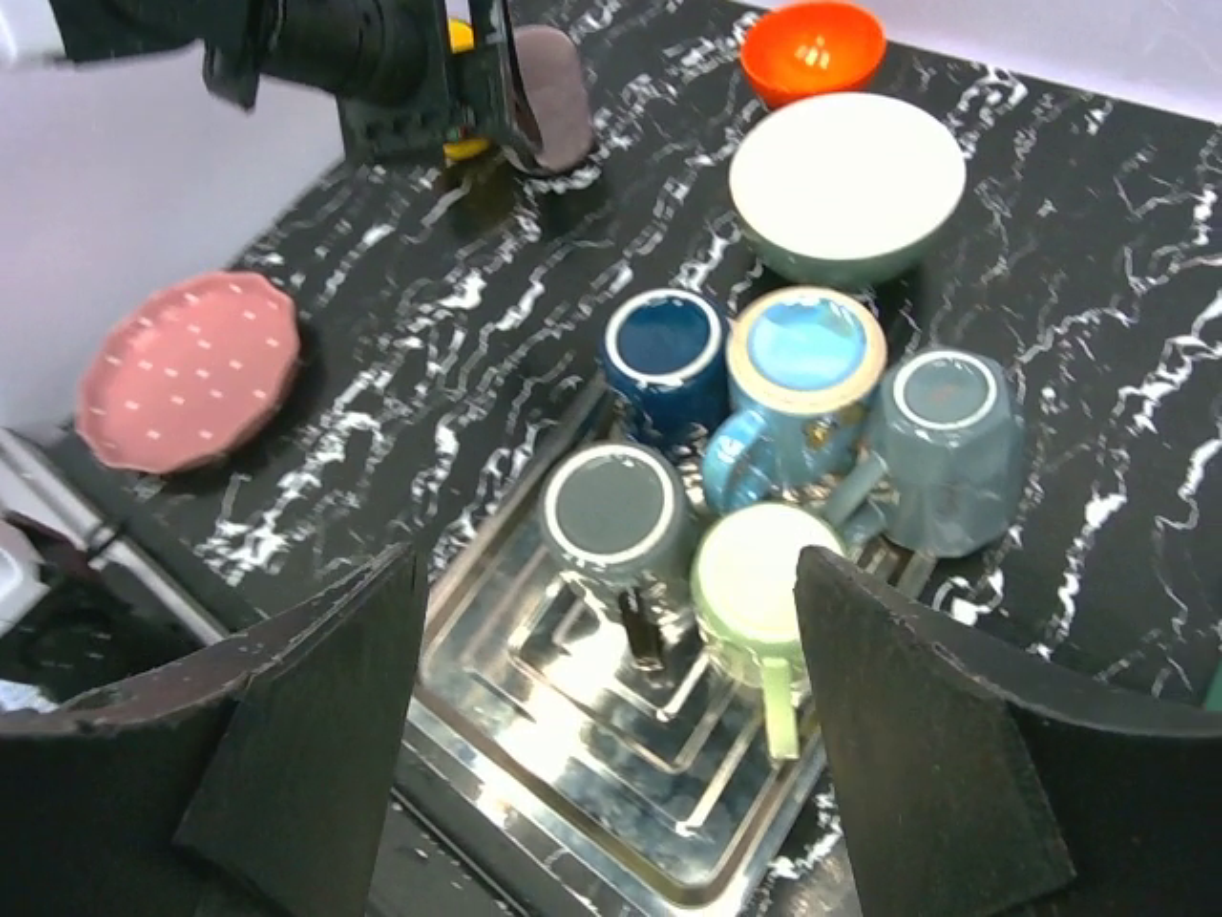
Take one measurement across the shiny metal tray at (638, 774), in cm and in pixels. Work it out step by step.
True span ≈ 25.9 cm
Edges: (468, 546), (803, 801)
Span in the image = √((803 − 468)² + (801 − 546)²) = 421 px
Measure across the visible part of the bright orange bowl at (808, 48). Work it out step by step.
True span ≈ 11.2 cm
Edges: (742, 66), (882, 33)
Span in the image = √((882 − 742)² + (66 − 33)²) = 144 px
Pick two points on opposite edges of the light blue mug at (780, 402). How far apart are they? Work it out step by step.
True span ≈ 7.2 cm
Edges: (731, 392), (862, 420)
Span in the image = √((862 − 731)² + (420 − 392)²) = 134 px
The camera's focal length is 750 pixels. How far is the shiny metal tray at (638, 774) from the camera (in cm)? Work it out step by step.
Distance from the camera = focal length × true span / span in the image = 750 × 25.9 / 421 = 46.1 cm
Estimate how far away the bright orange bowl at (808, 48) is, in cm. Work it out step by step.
Distance from the camera = focal length × true span / span in the image = 750 × 11.2 / 144 = 58.3 cm
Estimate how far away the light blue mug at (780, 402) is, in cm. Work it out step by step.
Distance from the camera = focal length × true span / span in the image = 750 × 7.2 / 134 = 40.3 cm
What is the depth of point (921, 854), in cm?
8.8
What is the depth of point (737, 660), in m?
0.397
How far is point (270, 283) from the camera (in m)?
0.636
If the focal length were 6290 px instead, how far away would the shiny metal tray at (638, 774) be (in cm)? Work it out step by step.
Distance from the camera = focal length × true span / span in the image = 6290 × 25.9 / 421 = 387.0 cm
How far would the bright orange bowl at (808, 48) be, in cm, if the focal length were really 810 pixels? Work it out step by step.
Distance from the camera = focal length × true span / span in the image = 810 × 11.2 / 144 = 63.0 cm
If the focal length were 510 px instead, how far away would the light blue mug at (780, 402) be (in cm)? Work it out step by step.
Distance from the camera = focal length × true span / span in the image = 510 × 7.2 / 134 = 27.4 cm
